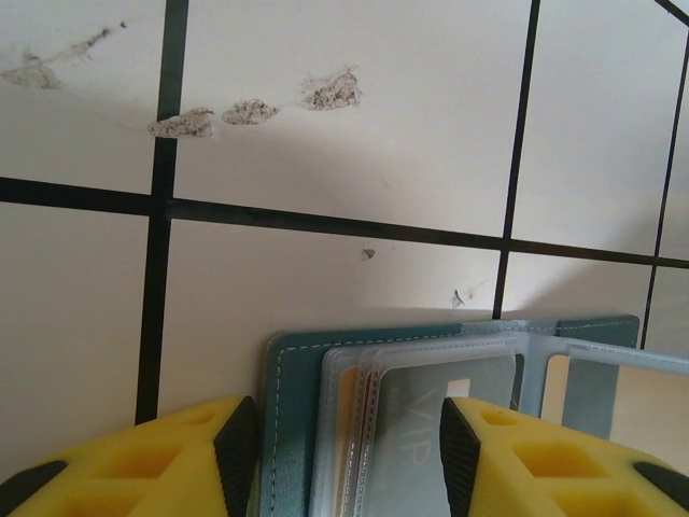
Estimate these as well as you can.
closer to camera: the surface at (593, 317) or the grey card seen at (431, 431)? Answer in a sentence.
The grey card seen at (431, 431) is closer.

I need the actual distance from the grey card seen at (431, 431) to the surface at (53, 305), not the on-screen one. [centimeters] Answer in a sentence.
They're about 9 centimeters apart.

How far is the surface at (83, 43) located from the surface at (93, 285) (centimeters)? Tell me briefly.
Around 4 centimeters, point to point.

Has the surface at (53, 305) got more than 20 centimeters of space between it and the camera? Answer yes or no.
No

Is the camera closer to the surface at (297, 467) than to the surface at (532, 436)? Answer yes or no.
No

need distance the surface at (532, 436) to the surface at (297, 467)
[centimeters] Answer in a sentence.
They're about 5 centimeters apart.

